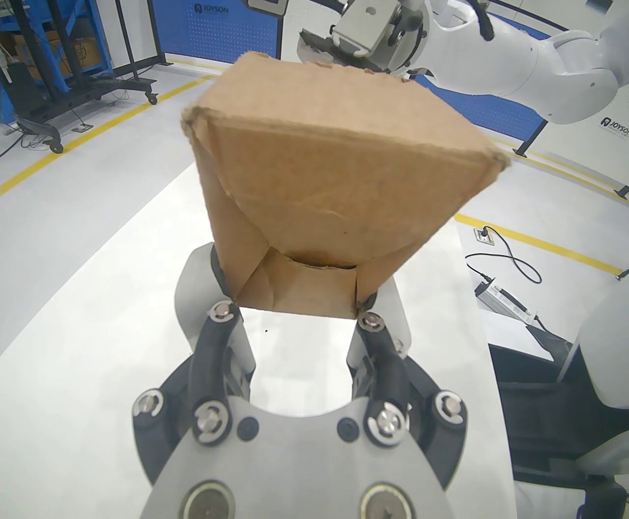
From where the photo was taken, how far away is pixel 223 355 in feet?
0.246

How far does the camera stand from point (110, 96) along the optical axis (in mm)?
2017

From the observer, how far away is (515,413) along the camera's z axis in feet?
1.764

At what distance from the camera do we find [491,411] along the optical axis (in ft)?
0.937

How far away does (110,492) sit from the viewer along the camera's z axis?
0.587 feet

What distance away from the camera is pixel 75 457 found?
18.9cm

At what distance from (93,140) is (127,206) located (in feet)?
2.787

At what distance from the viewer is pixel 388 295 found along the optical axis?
0.104 m

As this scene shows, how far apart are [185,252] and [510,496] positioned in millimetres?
508

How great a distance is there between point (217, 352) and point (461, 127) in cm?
9.9

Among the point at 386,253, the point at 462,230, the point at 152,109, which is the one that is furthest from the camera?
the point at 152,109

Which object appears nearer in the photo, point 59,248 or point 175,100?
point 59,248

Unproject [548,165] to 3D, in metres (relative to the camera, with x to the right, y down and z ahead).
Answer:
(2.720, -1.075, 2.361)

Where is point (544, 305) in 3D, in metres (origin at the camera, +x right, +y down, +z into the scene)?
(1.306, 0.227, 1.175)

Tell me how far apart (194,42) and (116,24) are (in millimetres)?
793

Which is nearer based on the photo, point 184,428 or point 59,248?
point 184,428

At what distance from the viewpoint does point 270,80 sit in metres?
0.072

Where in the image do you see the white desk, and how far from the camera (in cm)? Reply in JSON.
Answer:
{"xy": [98, 319], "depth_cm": 27.1}
